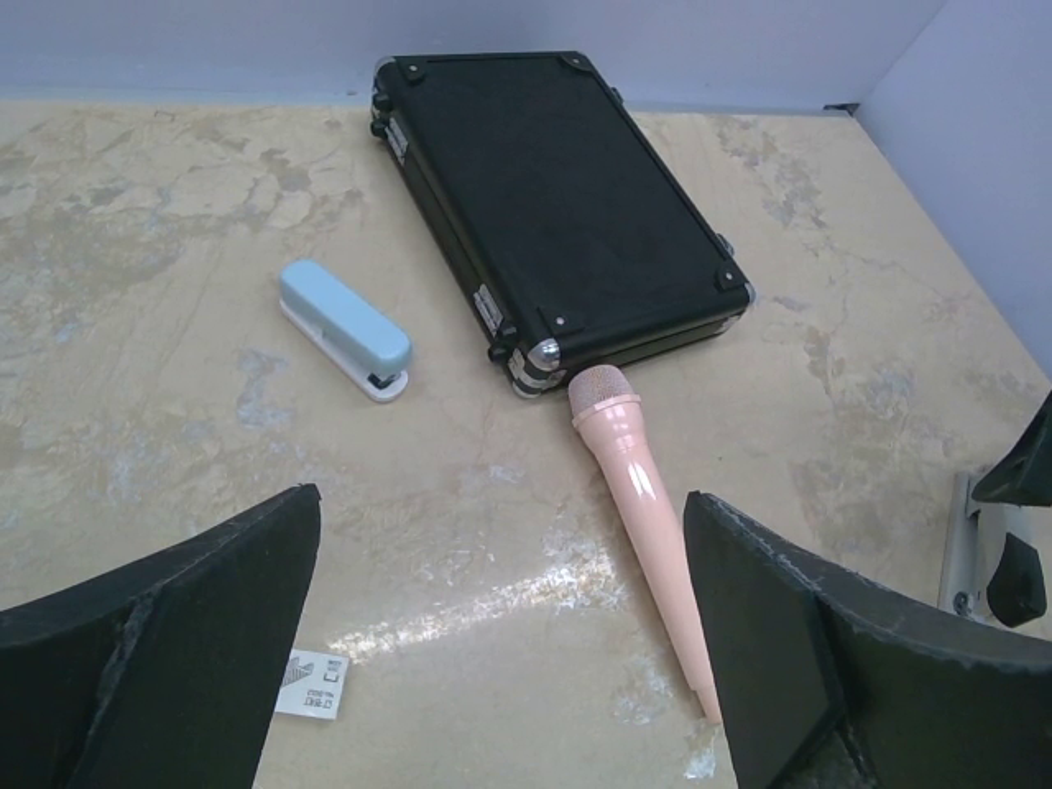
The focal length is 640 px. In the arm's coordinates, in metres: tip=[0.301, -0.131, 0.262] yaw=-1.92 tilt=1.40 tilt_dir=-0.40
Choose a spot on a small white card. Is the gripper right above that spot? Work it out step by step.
Small white card: at (313, 682)
Where the gripper would land: (396, 672)
Offset right in the image: about -0.042 m
Offset up in the image: about -0.010 m
Image right, in the arm's axes = (cos(yaw), sin(yaw)) = (cos(-1.92), sin(-1.92)) = (-0.342, -0.940)
Image up, in the arm's axes = (-sin(yaw), cos(yaw)) = (0.940, -0.342)
Move = offset right * image right + offset up * image up = -0.042 * (-0.342, -0.940) + (-0.010) * (0.940, -0.342) = (0.005, 0.043) m
Goal = tip + move = (0.301, -0.131) + (0.005, 0.043) = (0.306, -0.088) m
Distance to move = sqrt(0.005^2 + 0.043^2) = 0.043 m
Lined up (within 0.02 m)? 0.043 >= 0.02, so no
